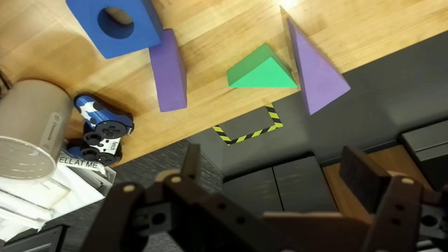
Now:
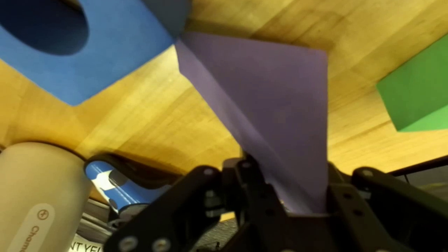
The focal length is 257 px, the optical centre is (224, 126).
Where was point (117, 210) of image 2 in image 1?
[95, 125]
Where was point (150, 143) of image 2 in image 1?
[119, 89]
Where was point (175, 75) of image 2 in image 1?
[146, 54]
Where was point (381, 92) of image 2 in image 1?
[227, 74]
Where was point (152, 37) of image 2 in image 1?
[152, 39]
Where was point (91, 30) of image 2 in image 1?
[131, 33]
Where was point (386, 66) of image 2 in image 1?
[229, 65]
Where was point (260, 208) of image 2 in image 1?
on the gripper
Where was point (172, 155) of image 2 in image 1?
[130, 98]
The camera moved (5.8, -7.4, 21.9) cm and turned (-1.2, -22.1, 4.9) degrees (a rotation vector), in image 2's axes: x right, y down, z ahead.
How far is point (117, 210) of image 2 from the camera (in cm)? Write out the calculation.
Same point in image 1: (95, 125)
Lens distortion: small
Without the rotation = (95, 125) rotated by (1.2, 22.1, -4.9) degrees = (204, 126)
Parallax in x = 204 - 117 = 87 px
Pixels from centre = 204 - 224 = -20 px
Depth = (focal length * move right - pixels from centre * move ahead) / parallax = (257 * 5.8 - (-20) * 21.9) / 87 = (1490.6 - (-438)) / 87 = 1928.6 / 87 = 22.2 cm
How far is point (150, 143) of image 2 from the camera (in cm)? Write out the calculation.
Same point in image 1: (119, 89)
Lens distortion: small
Without the rotation = (119, 89) rotated by (1.2, 22.1, -4.9) degrees = (220, 91)
Parallax in x = 220 - 150 = 70 px
Pixels from centre = 220 - 224 = -4 px
Depth = (focal length * move right - pixels from centre * move ahead) / parallax = (257 * 5.8 - (-4) * 21.9) / 70 = (1490.6 - (-87.6)) / 70 = 1578.2 / 70 = 22.5 cm
